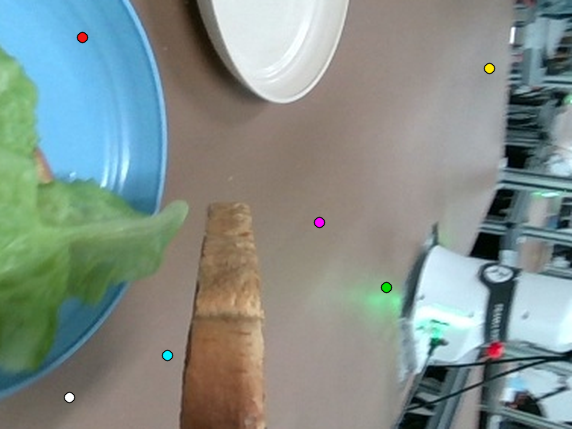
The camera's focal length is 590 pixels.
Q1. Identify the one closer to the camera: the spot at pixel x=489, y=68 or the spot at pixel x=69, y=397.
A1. spot at pixel x=69, y=397

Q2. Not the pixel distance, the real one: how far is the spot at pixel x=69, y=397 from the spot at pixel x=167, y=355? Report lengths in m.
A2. 0.086

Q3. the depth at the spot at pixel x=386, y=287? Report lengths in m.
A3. 0.831

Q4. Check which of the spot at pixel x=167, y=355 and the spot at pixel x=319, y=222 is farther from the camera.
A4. spot at pixel x=319, y=222

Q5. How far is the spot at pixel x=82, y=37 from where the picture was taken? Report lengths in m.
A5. 0.281

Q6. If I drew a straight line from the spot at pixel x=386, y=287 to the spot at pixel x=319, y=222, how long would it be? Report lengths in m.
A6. 0.284

